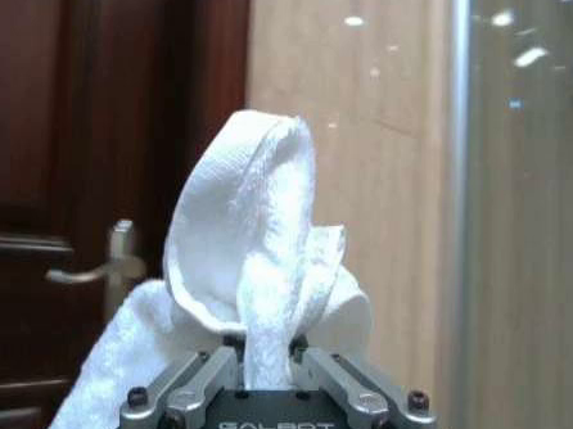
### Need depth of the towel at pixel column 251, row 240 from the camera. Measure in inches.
7.1

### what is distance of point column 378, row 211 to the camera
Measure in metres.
0.777

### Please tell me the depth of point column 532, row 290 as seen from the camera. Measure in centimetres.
81.7

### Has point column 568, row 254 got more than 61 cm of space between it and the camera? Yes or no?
Yes.

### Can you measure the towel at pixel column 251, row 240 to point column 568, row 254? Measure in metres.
0.801

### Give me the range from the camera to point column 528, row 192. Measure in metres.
0.831

